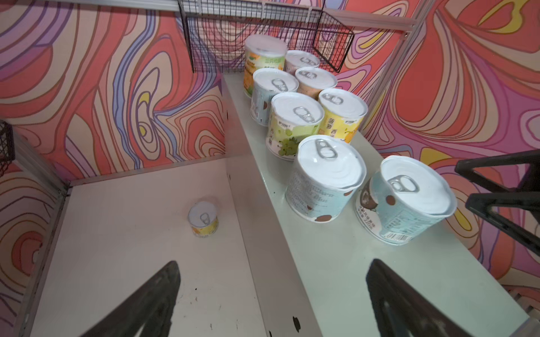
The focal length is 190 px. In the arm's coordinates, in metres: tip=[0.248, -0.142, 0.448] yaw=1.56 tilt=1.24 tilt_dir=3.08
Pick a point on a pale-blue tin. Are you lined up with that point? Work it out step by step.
Pale-blue tin: pixel (405, 204)
Spot straight below the gripper: below the picture
Offset right in the picture: about 0.136 m
Offset up in the picture: about 0.070 m
Picture right, in the arm's axes = (cos(yaw), sin(yaw)) = (cos(1.56), sin(1.56)) = (0.011, 1.000)
Picture up, in the arm's axes = (-sin(yaw), cos(yaw)) = (-1.000, 0.011)
Move = offset right * picture right + offset up * picture up = 0.136 * (0.011, 1.000) + 0.070 * (-1.000, 0.011) = (-0.069, 0.137) m
Target = tip + move = (0.248, -0.142) + (-0.069, 0.137) = (0.179, -0.005) m
Distance to move = sqrt((-0.069)^2 + 0.137^2) = 0.153 m
Lined up (within 0.02 m)? 0.153 >= 0.02, so no
